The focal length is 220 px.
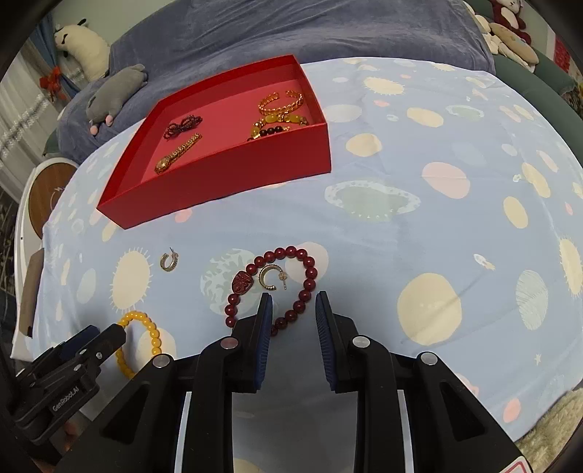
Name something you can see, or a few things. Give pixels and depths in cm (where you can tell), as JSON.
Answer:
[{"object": "gold hoop earring", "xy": [271, 278]}, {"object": "dark red bead bracelet", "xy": [302, 269]}, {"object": "yellow bead bracelet", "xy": [148, 326]}, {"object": "red box", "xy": [233, 174], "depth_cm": 17.2}]

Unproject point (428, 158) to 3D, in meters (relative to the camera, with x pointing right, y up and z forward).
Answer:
(0.125, 0.080, 0.171)

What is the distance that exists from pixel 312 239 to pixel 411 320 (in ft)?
0.283

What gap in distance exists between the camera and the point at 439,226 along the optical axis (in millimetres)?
141

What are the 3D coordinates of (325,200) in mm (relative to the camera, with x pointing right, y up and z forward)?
(25, 34, 170)

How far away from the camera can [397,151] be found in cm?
18.1

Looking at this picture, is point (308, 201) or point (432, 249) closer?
point (432, 249)

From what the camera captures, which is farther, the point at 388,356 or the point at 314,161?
the point at 314,161

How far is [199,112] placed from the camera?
303 millimetres

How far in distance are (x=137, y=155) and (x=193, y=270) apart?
211 mm

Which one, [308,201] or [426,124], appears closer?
[308,201]

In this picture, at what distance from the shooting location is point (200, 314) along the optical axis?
14.8 cm

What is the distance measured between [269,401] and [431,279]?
128 millimetres

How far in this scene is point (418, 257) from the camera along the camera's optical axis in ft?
0.443

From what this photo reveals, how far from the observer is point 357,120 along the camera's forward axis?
0.698 ft

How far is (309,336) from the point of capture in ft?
0.420

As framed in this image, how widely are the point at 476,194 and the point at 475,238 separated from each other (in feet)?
0.157

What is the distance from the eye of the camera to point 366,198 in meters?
0.164
